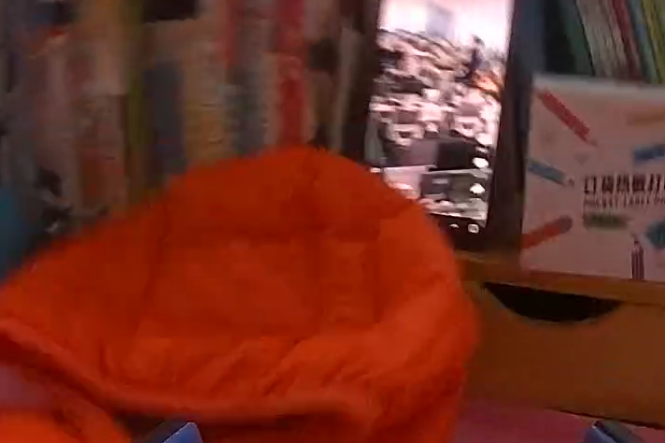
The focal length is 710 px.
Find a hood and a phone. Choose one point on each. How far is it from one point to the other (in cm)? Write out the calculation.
Hood: pixel (248, 302), depth ≈ 34.7 cm
Phone: pixel (440, 97), depth ≈ 37.1 cm
Gap across the image ≈ 14.5 cm
Depth gap = 37.1 − 34.7 = 2.4 cm
Distance = √(gap across the image² + depth gap²) = √(14.5² + 2.4²) = 14.7 cm
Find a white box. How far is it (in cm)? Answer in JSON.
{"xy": [638, 191], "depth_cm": 32.7}
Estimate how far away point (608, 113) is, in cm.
31.9
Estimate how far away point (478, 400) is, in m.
0.386
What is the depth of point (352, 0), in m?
0.370
